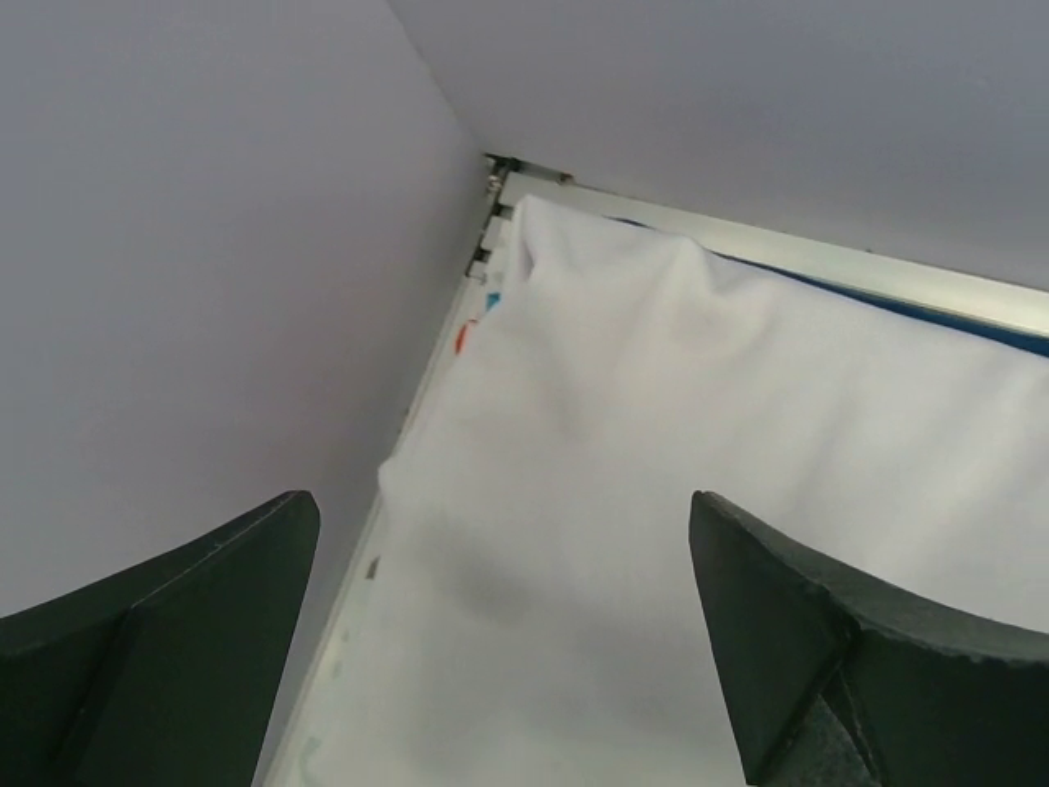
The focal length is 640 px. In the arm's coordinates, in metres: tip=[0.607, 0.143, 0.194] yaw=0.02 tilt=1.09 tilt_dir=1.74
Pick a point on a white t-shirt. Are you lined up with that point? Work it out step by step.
White t-shirt: at (656, 492)
Spot straight below the gripper: (604, 526)
Gap right in the picture: about 0.024 m
Gap up in the picture: about 0.015 m
Picture right, in the arm's axes = (cos(yaw), sin(yaw)) = (cos(0.02), sin(0.02)) = (1.000, 0.020)
Picture up, in the arm's axes = (-sin(yaw), cos(yaw)) = (-0.020, 1.000)
Move = gap right * picture right + gap up * picture up = 0.024 * (1.000, 0.020) + 0.015 * (-0.020, 1.000) = (0.024, 0.015) m
New position = tip + move = (0.607, 0.143) + (0.024, 0.015) = (0.631, 0.158) m
Length of the move = sqrt(0.024^2 + 0.015^2) = 0.028 m
Lined up (within 0.02 m)? 0.028 >= 0.02, so no
